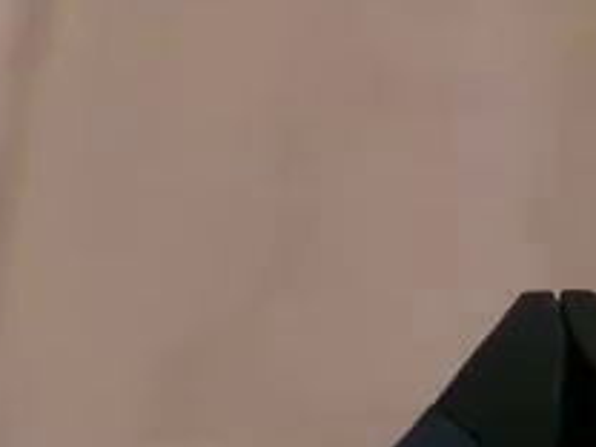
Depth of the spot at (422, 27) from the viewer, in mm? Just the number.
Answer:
259
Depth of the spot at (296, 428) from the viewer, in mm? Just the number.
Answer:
229
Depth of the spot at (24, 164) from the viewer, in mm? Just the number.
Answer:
273
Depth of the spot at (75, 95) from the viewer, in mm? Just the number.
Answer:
277
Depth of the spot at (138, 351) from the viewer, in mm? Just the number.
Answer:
246
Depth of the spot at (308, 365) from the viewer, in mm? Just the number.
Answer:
234
